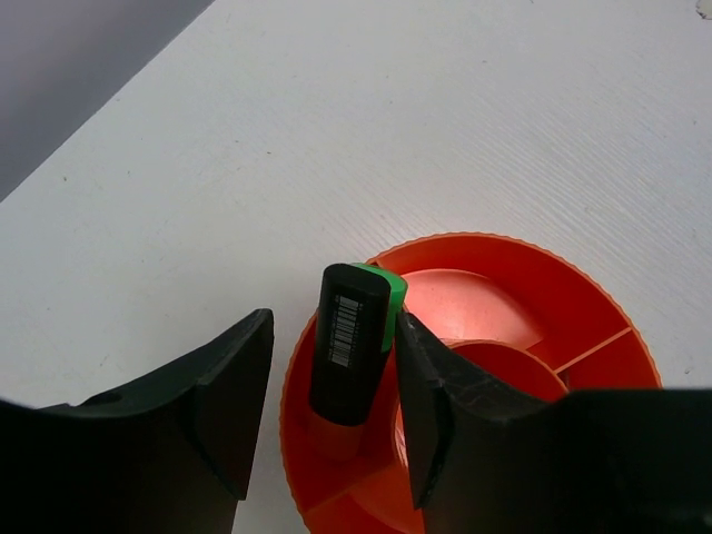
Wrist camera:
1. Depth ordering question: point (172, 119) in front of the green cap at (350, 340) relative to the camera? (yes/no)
no
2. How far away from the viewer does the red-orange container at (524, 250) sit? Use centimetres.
18.1 centimetres
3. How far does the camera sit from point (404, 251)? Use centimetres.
18.9 centimetres
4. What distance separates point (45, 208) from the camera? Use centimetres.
29.8 centimetres
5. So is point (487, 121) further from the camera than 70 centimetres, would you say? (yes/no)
no
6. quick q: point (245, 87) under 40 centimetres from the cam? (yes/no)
yes
